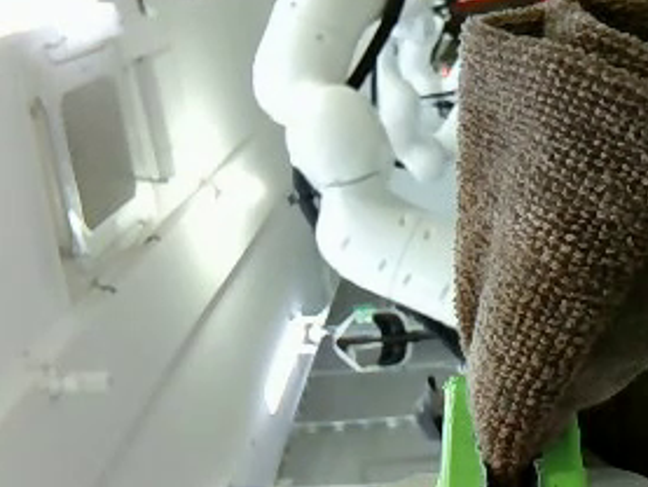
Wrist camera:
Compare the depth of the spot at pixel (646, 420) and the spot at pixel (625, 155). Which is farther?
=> The spot at pixel (646, 420)
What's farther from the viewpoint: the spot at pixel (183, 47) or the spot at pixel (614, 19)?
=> The spot at pixel (183, 47)
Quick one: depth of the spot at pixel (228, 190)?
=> Roughly 14.8 feet
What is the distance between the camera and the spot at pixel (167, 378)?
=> Roughly 11.7 feet
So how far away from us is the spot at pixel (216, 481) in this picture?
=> Roughly 12.5 feet
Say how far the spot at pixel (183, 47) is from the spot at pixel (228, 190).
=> Roughly 2.6 feet
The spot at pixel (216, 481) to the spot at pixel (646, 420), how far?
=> Roughly 12.7 feet
